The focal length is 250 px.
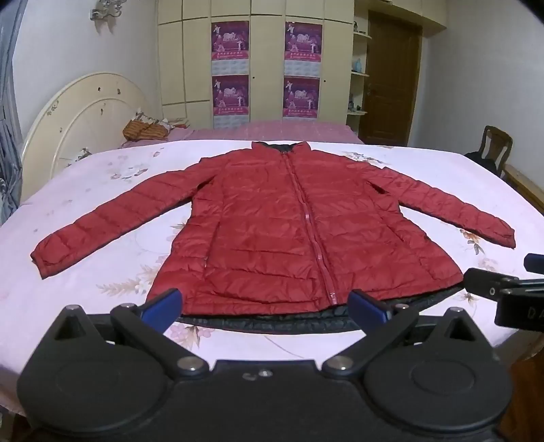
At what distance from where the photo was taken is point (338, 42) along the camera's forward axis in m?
2.025

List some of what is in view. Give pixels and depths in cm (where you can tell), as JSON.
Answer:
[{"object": "wooden chair", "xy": [492, 149]}, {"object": "wardrobe", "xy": [265, 61], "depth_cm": 216.3}, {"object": "cream headboard", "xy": [81, 125], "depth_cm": 107.2}, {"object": "bed", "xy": [272, 131], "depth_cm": 188.7}, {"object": "red quilted puffer jacket", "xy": [272, 224], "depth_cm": 43.9}, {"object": "pink floral sheet", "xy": [101, 190], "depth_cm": 52.2}]

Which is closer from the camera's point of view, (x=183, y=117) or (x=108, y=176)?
(x=108, y=176)

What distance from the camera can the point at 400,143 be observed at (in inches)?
125.07

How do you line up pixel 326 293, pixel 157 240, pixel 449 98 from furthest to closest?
pixel 449 98
pixel 157 240
pixel 326 293

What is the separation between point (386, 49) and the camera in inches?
92.40

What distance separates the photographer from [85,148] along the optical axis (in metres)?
1.142

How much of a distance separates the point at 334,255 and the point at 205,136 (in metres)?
1.820

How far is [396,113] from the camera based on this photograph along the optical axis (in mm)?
2899

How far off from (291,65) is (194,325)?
2668mm

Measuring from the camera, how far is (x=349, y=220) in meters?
0.449

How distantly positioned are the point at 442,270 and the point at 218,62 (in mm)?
2649

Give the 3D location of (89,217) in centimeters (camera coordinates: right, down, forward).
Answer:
(-35.7, -2.4, 41.8)

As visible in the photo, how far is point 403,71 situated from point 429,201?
321.3 centimetres

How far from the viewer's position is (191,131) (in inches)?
80.70

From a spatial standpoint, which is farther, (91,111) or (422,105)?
(422,105)

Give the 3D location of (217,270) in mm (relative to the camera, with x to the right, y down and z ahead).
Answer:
(-66, 56, 336)

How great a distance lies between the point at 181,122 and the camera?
2437 mm
